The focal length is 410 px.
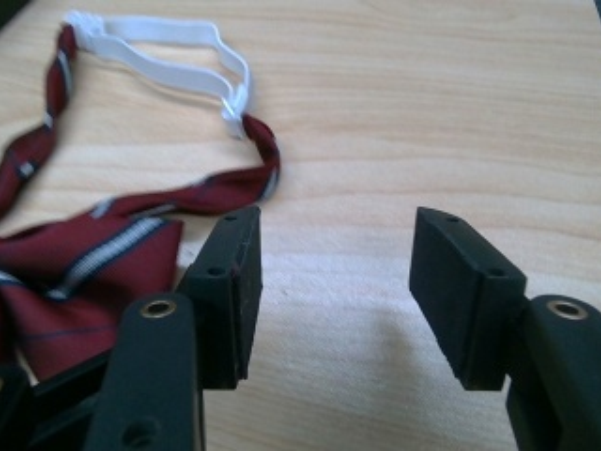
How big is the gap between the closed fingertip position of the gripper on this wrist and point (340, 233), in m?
0.026

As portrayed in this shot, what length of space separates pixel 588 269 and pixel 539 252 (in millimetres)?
15

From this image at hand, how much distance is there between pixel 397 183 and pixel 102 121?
0.120 meters

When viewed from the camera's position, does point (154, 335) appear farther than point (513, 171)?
No

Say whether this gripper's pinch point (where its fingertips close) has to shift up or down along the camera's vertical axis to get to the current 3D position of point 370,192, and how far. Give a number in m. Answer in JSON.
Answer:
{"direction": "up", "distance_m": 0.018}

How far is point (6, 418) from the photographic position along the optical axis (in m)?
0.049

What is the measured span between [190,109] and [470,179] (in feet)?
0.372

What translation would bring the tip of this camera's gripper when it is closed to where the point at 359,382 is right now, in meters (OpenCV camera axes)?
(0.007, 0.037, 0.001)

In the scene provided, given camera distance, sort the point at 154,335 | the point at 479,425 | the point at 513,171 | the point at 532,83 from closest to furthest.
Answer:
the point at 154,335 < the point at 479,425 < the point at 513,171 < the point at 532,83

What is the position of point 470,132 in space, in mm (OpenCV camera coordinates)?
(67, -37, 160)

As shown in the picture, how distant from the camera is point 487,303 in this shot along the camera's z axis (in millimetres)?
71

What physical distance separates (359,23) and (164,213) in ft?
0.440

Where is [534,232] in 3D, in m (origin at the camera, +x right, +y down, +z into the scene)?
(0.079, 0.002, 0.136)

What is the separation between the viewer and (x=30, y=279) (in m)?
0.117

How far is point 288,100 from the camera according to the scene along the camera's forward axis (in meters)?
0.171

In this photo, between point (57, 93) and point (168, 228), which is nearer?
point (168, 228)

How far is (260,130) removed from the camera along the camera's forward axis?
0.145 m

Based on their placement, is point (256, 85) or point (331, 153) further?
point (256, 85)

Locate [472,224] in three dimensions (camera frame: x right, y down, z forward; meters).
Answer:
(0.059, 0.000, 0.138)

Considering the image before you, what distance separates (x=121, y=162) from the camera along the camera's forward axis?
0.507 feet

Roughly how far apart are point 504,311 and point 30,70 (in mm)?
213

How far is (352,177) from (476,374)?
0.288ft

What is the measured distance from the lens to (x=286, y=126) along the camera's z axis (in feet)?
0.534

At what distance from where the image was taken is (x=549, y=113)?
164 mm

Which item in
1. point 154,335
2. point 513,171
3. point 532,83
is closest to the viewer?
point 154,335

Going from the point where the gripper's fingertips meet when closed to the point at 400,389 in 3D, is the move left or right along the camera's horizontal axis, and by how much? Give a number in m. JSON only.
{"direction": "right", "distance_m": 0.018}

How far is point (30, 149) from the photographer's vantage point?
15.1cm
